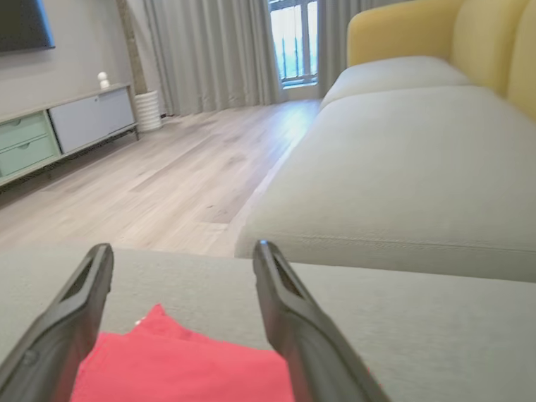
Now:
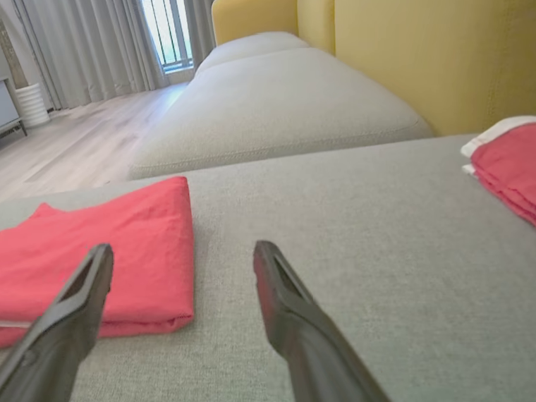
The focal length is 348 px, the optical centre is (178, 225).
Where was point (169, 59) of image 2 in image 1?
[290, 74]
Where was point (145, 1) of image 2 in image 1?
[274, 14]
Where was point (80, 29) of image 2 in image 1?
[203, 39]
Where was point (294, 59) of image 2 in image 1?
[457, 104]
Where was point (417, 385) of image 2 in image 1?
out of view
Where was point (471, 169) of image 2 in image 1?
out of view
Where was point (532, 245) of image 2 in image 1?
out of view
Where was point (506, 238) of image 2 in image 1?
out of view
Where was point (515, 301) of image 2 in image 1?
out of view
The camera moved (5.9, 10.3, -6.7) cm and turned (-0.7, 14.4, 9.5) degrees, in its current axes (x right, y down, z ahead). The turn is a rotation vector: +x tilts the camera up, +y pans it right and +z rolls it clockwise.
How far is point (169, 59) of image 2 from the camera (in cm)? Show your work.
Match in image 1: (290, 74)
Lens distortion: small
With the camera's turn undone = (290, 74) rotated by (0.7, -14.4, -9.5) degrees = (174, 66)
Disparity in y = 66 - 59 = 7 px, too small to triangulate
Estimated depth ≈ 364.0 cm
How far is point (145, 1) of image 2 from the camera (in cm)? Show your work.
Match in image 1: (274, 14)
Lens distortion: small
With the camera's turn undone = (274, 14) rotated by (0.7, -14.4, -9.5) degrees = (150, 8)
Disparity in y = 8 - 1 = 7 px, too small to triangulate
Estimated depth ≈ 338.8 cm
